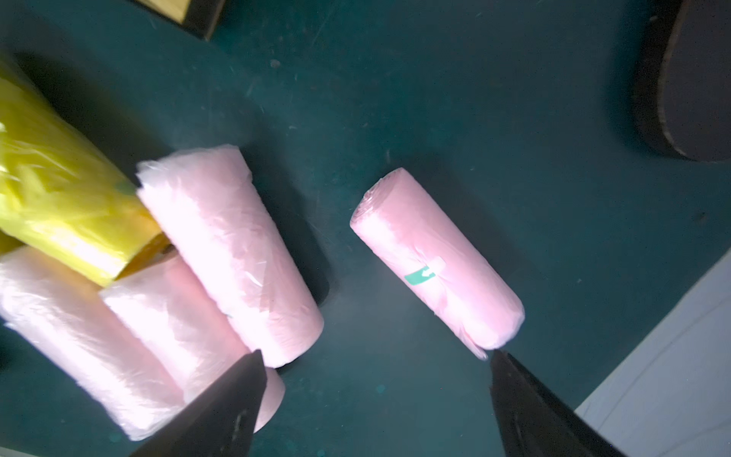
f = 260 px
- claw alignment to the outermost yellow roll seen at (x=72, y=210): left 163 millimeters and up 34 millimeters
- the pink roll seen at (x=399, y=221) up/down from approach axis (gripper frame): up 19 millimeters
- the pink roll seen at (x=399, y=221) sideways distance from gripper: right 13 millimeters
